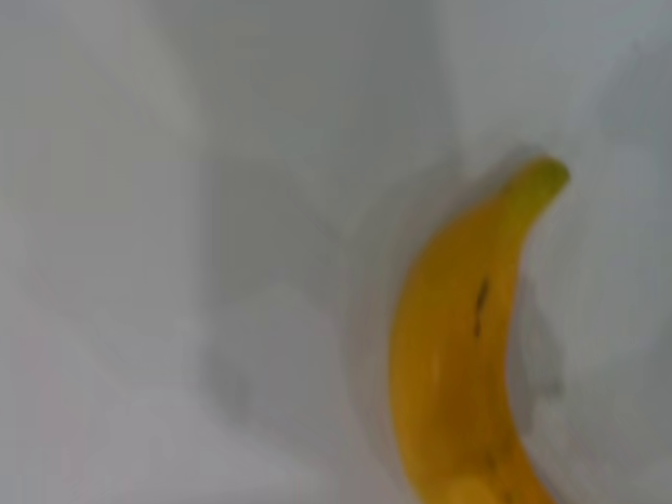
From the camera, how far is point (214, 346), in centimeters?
18.0 cm, roughly.
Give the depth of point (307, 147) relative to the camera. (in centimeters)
I'd estimate 17.9 cm.
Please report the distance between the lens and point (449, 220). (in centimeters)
It's about 19.2 cm away.
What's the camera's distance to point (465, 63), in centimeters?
Roughly 18.8 cm.
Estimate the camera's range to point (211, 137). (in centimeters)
The depth is 17.3 cm.
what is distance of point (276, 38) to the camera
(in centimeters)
I'd say 17.5 cm.
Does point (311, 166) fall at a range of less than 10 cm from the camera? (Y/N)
N
